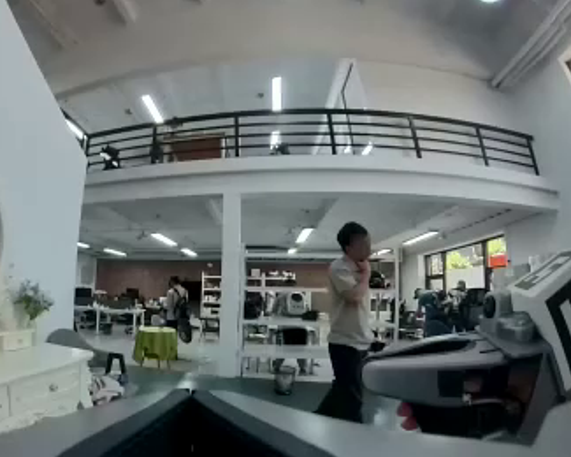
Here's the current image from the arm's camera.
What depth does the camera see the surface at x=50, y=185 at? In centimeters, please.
141.1 cm.

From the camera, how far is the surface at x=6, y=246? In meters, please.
Depth: 0.961 m.

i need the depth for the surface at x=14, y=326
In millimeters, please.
About 922 mm.

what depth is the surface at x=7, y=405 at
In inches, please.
Close to 19.9 in.

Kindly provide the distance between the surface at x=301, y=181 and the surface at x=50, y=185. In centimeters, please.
Roughly 270.2 cm.

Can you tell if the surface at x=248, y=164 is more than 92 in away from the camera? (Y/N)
Y

